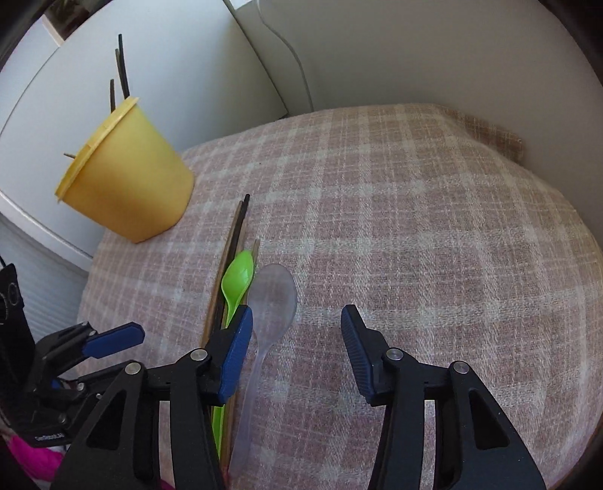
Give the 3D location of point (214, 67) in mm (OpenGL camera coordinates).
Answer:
(-175, 385, -351)

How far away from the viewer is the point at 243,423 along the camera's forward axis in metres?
0.118

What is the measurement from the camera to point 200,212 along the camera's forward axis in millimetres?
230

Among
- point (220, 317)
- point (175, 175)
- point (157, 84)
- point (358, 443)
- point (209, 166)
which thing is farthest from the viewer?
point (157, 84)

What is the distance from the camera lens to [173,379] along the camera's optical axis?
6.1cm

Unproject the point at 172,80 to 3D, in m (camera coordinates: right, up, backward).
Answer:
(-0.251, 0.340, -0.320)

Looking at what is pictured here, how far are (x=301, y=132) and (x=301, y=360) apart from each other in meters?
0.220

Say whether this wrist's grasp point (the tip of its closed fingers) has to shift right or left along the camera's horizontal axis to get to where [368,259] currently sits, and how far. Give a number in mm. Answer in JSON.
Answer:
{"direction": "right", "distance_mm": 44}

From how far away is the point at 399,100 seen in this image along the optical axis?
0.247 m

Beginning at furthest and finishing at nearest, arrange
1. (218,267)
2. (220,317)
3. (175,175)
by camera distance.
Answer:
(175,175)
(218,267)
(220,317)

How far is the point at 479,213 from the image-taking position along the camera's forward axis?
4.67 inches

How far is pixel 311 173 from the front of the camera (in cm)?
19.5

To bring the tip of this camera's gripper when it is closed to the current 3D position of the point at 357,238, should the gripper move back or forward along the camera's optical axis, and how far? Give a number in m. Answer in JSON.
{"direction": "forward", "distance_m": 0.022}

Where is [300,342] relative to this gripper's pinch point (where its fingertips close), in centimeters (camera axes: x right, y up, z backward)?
(0.1, -1.9, -0.4)

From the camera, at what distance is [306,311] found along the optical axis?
0.462ft

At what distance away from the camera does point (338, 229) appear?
0.524 feet

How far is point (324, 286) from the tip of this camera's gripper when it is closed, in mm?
26

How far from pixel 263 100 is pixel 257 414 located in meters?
0.587

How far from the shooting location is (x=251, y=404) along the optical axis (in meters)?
0.123

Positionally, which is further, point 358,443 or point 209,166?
point 209,166

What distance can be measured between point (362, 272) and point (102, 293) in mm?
357

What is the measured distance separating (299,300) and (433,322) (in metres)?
0.083

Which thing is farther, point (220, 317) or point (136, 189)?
point (136, 189)

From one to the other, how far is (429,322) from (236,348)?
3.90 inches

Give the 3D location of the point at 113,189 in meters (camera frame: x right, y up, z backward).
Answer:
(-0.178, 0.058, -0.166)

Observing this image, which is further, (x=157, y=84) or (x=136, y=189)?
(x=157, y=84)

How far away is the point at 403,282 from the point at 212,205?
19.2 cm
